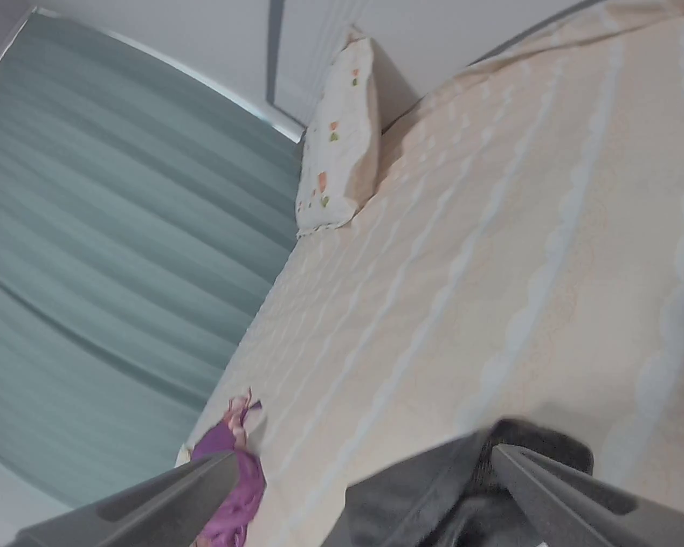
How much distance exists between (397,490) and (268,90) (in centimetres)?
124.7

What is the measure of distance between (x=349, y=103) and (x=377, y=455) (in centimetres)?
60.0

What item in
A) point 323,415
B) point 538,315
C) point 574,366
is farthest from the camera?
point 323,415

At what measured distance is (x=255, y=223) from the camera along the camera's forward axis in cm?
146.7

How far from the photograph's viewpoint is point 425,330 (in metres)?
0.207

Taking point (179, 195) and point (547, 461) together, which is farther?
point (179, 195)

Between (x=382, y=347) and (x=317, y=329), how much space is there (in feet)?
0.599

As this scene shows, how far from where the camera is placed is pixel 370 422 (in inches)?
7.75

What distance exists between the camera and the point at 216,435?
0.331 metres

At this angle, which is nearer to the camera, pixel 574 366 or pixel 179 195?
pixel 574 366

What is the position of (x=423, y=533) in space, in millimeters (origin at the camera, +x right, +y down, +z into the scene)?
(33, 106, 82)

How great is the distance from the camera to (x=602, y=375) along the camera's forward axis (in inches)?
3.36

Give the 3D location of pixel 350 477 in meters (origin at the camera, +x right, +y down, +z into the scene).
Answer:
(0.005, 0.153, 0.177)

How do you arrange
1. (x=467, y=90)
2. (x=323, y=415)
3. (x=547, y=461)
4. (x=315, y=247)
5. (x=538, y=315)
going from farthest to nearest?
1. (x=315, y=247)
2. (x=467, y=90)
3. (x=323, y=415)
4. (x=538, y=315)
5. (x=547, y=461)

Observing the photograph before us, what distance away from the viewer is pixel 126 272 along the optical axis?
1.292 metres

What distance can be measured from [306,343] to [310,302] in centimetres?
11.4

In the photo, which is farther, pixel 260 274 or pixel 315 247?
pixel 260 274

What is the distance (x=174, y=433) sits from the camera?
142.2 cm

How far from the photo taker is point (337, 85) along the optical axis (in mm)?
557

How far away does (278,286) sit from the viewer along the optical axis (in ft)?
3.195

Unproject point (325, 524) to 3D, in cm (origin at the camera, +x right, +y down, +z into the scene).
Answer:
(-1.6, 19.1, 16.4)

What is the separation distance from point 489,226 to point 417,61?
480 mm

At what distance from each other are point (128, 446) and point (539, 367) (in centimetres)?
221.4
